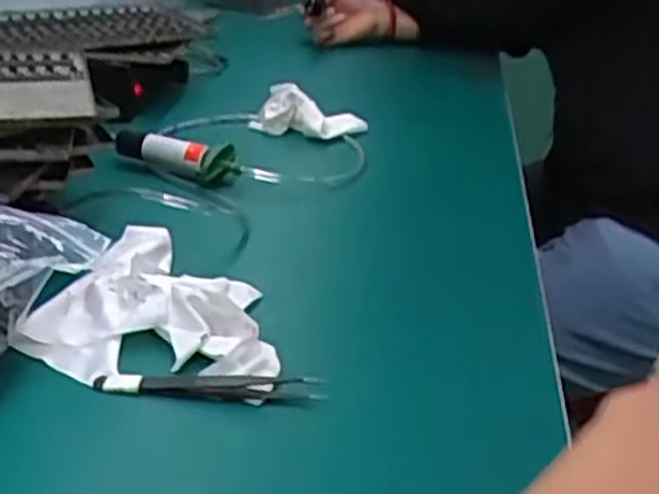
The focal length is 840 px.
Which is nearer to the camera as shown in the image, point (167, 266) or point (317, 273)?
point (167, 266)

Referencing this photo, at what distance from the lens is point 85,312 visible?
1.683 ft

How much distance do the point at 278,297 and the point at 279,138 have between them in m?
0.159

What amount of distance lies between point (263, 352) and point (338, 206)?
0.298 m

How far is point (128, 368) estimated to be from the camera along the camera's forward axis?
474 millimetres

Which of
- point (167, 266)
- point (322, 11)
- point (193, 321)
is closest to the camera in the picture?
point (193, 321)

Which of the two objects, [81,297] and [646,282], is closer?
[81,297]

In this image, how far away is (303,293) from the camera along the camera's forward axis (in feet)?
2.745

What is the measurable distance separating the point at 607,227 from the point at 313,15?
46.6cm

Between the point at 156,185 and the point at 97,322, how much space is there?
0.253 meters

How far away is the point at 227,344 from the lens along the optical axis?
1.588 ft

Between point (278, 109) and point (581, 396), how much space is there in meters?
0.481

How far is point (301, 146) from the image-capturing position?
83.5cm

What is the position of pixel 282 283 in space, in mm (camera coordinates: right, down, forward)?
(-47, 37, 836)

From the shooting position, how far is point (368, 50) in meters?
1.191

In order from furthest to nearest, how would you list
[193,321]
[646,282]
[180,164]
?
[646,282] > [180,164] > [193,321]

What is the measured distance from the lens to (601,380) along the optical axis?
968 mm

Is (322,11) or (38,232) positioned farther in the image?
(322,11)

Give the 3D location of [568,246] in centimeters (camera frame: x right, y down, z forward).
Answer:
(27.2, -0.1, 96.2)

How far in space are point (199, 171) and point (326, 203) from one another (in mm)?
116

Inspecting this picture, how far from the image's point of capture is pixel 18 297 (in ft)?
1.516

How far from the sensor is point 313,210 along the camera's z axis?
75.3 cm

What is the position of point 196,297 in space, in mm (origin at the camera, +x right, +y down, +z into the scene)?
(-78, 30, 495)
